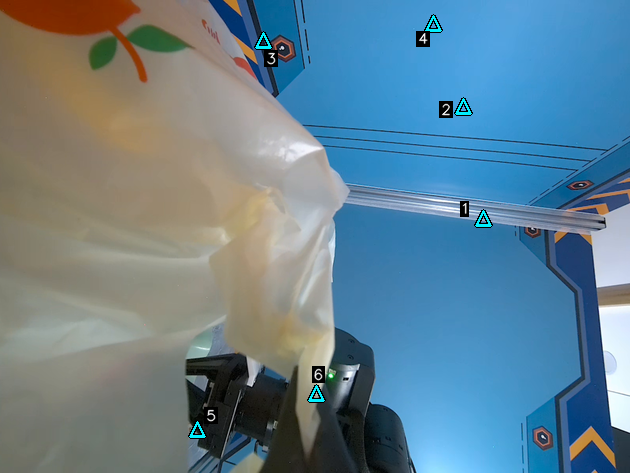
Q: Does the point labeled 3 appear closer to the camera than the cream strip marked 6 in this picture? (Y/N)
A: N.
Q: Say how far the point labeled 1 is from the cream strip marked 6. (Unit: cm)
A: 88.9 centimetres.
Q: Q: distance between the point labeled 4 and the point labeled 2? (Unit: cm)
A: 17.4 centimetres.
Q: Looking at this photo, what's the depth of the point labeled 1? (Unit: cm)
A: 80.6 centimetres.
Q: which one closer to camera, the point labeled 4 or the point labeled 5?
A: The point labeled 5.
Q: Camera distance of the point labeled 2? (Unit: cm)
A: 50.3 centimetres.
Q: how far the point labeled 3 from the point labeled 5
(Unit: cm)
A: 52.9 centimetres.
